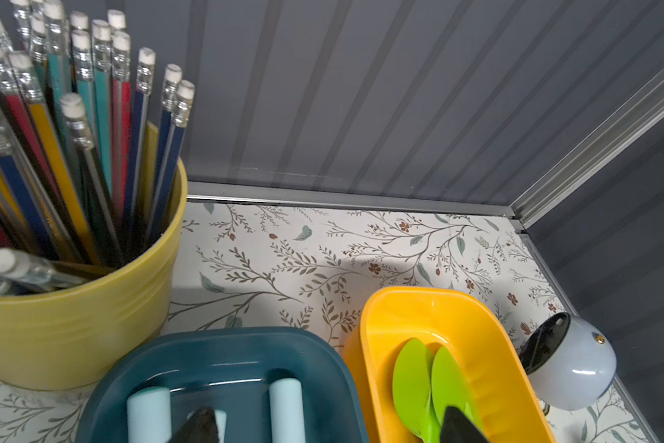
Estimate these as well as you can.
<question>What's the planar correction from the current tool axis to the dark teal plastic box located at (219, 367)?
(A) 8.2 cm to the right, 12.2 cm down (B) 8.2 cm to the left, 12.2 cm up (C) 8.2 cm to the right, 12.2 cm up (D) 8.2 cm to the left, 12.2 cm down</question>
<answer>D</answer>
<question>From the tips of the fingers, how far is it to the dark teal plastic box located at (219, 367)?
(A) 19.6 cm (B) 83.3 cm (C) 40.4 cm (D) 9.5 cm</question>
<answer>A</answer>
